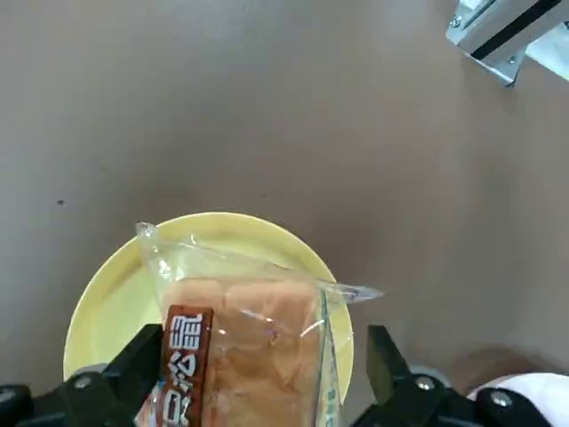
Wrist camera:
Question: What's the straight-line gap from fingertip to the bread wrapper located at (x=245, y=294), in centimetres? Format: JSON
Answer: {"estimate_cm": 2.3}

